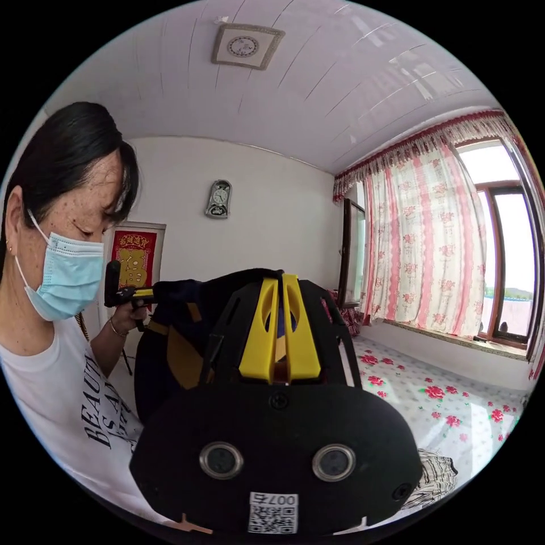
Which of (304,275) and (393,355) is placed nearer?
(393,355)

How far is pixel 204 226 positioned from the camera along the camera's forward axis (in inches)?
82.17

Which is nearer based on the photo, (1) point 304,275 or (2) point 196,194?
(2) point 196,194

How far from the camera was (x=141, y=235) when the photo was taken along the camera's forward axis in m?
1.95

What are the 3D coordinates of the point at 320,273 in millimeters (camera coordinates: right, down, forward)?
(836, -62, 2759)

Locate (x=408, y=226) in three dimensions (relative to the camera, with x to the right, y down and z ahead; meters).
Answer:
(1.787, -0.676, 1.592)

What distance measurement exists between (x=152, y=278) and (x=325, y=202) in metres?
3.25

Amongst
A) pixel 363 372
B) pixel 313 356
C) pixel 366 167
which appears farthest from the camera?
pixel 366 167

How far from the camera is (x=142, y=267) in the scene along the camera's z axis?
6.604ft

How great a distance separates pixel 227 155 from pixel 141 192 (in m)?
1.47

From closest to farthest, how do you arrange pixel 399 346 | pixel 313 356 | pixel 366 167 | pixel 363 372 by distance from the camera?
pixel 313 356
pixel 363 372
pixel 399 346
pixel 366 167

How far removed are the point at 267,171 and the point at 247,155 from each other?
0.43m

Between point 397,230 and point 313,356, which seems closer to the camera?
point 313,356

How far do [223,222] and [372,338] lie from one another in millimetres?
2838

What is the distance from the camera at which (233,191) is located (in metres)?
2.16

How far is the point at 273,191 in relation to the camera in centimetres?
235.9

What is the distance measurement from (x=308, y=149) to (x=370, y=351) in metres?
3.26

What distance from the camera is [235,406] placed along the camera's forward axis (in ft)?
0.14

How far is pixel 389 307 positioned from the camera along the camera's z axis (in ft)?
6.16

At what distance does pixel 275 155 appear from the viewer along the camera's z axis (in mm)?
2307

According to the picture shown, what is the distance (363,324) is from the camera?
7.213ft

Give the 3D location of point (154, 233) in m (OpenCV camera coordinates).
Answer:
(-1.857, -0.689, 2.013)

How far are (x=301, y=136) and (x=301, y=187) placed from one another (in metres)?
0.88
